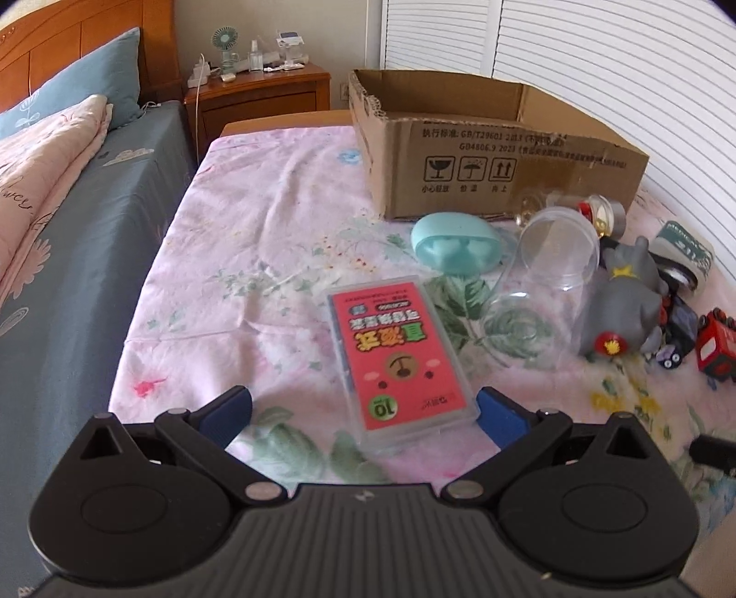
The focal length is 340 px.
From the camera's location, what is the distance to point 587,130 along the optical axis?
0.788 feet

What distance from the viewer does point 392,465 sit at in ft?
0.369

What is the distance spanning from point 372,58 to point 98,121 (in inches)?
41.48

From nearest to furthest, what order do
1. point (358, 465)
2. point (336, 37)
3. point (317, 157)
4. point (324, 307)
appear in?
point (358, 465), point (324, 307), point (317, 157), point (336, 37)

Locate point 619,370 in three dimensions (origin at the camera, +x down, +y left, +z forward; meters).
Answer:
(0.035, -0.131, 0.131)

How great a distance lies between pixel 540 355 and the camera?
0.143 m

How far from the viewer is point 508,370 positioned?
139mm

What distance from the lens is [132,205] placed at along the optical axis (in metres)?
0.404

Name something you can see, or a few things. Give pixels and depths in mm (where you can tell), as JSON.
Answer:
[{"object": "clear cup", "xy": [534, 295]}, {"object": "wooden nightstand", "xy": [258, 97], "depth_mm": 835}, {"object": "open cardboard box", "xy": [488, 170], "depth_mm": 185}, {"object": "red card case", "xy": [399, 357], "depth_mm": 137}, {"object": "mint case", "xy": [453, 244], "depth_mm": 173}, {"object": "grey toy", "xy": [621, 306], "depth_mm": 116}]

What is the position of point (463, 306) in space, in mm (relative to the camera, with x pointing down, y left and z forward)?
(2, -51, 164)

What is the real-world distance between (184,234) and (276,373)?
5.14 inches

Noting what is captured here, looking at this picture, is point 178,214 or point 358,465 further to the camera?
point 178,214

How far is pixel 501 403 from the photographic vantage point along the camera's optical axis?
0.351 feet

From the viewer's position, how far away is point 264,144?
0.301m

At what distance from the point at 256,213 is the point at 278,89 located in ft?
2.825

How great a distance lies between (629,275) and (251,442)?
188 mm

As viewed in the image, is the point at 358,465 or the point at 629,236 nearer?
the point at 358,465

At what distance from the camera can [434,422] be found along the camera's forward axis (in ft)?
0.389
